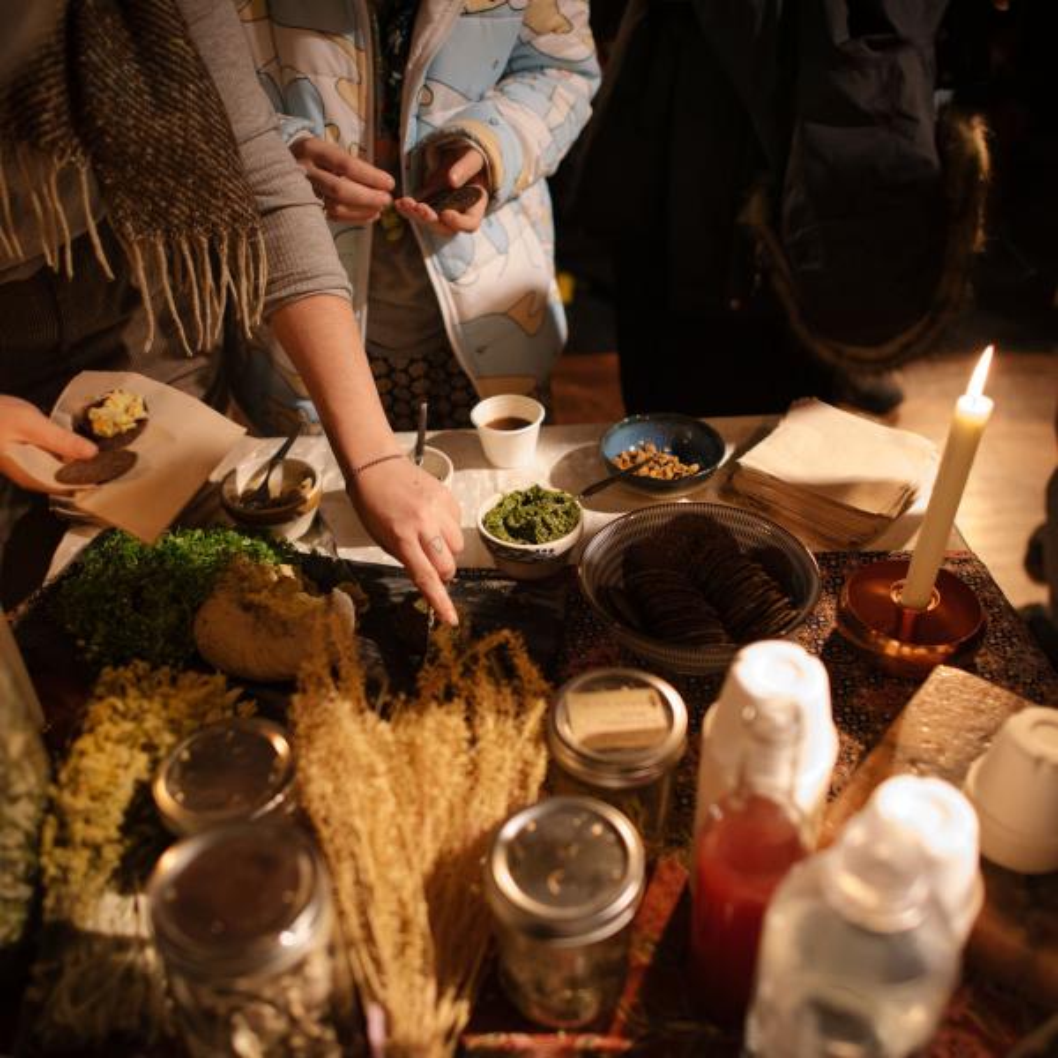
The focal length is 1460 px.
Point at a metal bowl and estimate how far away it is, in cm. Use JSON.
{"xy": [748, 542], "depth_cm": 129.4}
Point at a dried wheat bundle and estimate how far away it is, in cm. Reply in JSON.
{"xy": [418, 817], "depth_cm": 99.5}
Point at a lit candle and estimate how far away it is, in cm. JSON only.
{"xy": [949, 487], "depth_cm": 111.6}
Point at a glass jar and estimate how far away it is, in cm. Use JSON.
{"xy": [565, 907], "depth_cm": 89.3}
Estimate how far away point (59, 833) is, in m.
1.00
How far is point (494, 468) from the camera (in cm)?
155.5
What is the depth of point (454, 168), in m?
1.58
